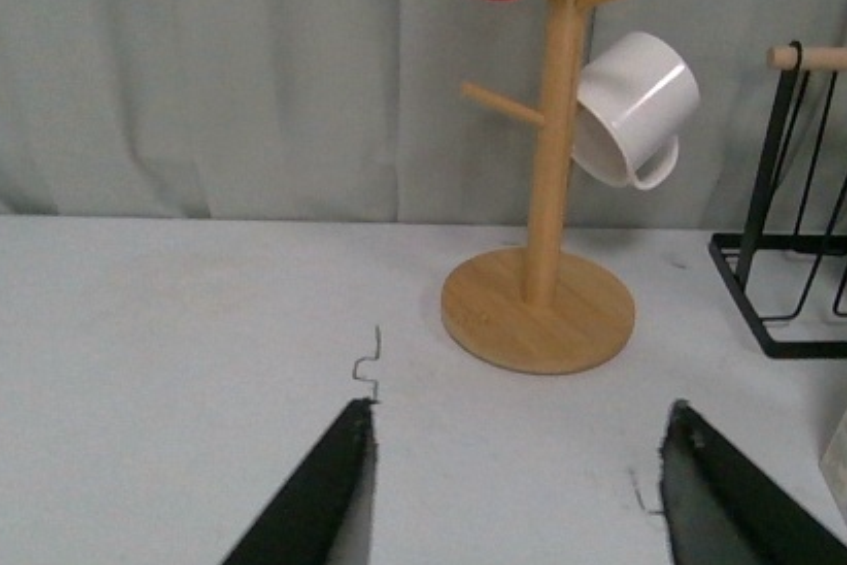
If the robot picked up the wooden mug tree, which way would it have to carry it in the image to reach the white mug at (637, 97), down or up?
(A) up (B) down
A
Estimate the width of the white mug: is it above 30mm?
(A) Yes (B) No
A
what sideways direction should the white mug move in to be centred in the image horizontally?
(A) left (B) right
A
